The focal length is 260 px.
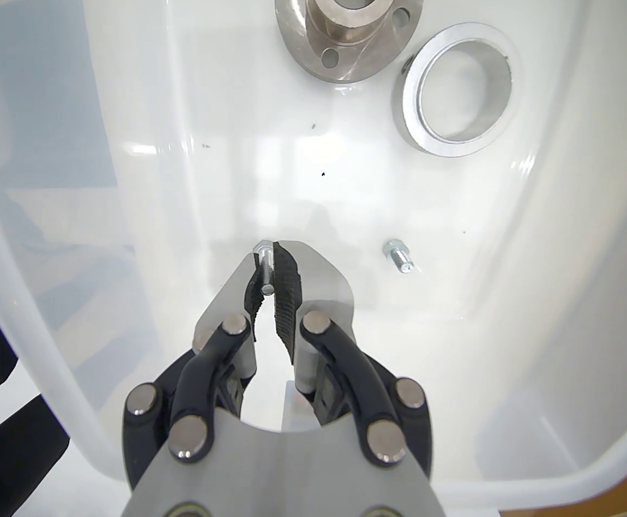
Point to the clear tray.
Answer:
(228,171)

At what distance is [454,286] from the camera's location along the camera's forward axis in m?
0.164

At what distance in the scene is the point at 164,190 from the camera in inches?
5.28

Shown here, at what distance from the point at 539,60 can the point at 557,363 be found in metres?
0.182

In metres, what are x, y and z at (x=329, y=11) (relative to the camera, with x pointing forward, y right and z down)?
(0.084, 0.005, -0.082)

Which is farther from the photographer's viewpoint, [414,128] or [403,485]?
[414,128]

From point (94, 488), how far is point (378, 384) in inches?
107.29

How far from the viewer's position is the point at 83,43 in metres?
0.102

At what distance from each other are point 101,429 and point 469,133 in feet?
0.610

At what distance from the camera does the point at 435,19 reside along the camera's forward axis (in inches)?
4.13

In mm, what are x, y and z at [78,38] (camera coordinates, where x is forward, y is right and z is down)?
(101, -105, -99)

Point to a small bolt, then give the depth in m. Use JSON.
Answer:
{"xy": [262, 251], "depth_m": 0.126}

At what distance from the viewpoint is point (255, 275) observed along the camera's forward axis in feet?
0.362

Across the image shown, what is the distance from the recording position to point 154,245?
0.149 metres

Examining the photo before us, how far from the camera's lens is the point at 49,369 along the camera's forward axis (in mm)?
64

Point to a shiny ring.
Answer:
[444, 147]

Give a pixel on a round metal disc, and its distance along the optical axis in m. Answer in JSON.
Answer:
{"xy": [364, 62], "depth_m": 0.104}

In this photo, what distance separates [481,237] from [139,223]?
0.192 metres

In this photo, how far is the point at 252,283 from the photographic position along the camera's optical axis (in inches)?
4.20

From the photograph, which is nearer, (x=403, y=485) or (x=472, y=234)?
(x=403, y=485)

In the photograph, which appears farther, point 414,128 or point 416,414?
point 414,128
